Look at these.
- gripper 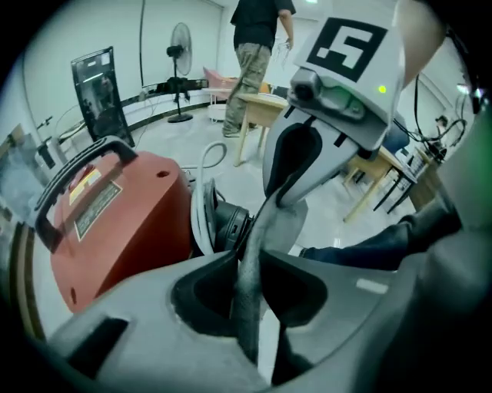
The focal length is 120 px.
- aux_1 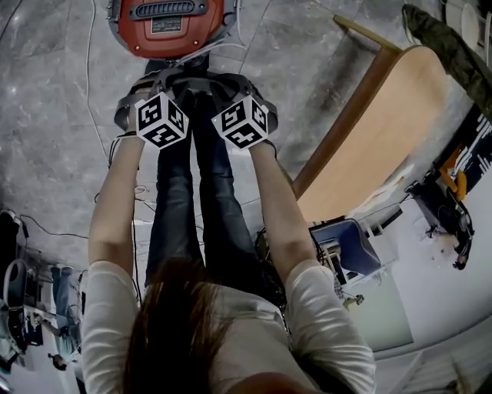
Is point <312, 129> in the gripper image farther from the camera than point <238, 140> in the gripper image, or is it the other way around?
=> point <238, 140> in the gripper image
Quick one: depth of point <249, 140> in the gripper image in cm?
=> about 116.8 cm
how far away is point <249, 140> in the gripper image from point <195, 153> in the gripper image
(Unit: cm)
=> about 57.2 cm
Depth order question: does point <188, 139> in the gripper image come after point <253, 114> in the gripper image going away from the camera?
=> yes
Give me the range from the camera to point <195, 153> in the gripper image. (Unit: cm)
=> about 91.6 cm
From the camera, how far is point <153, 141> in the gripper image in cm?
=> about 101.8 cm
